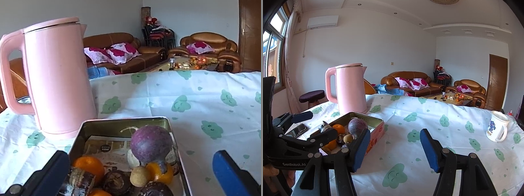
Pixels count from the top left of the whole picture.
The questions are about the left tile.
estimated depth of the tin at pixel (182, 195) - 19.1 cm.
the purple fruit at pixel (151, 145) depth value - 18.9 cm.
breadth of the purple fruit at pixel (151, 145) - 4.9 cm.
